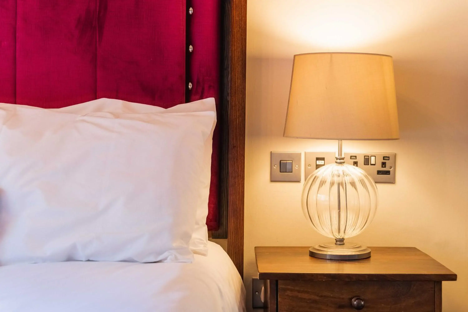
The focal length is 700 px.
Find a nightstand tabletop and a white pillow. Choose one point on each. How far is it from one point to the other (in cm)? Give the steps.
Nightstand tabletop: at (350, 269), depth ≈ 161.5 cm
White pillow: at (140, 116), depth ≈ 167.6 cm
Difference in the image plane ≈ 60.7 cm
Depth difference = 167.6 - 161.5 = 6.1 cm
Total distance = sqrt(difference in the image plane^2 + depth difference^2) = sqrt(60.7^2 + 6.1^2) = 61.0 cm
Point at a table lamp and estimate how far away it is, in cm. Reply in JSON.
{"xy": [341, 117], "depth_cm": 165.3}
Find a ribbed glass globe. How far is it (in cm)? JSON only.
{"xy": [340, 200], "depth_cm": 170.8}
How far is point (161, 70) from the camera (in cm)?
182.0
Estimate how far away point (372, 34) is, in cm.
191.2
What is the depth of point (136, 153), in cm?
157.5
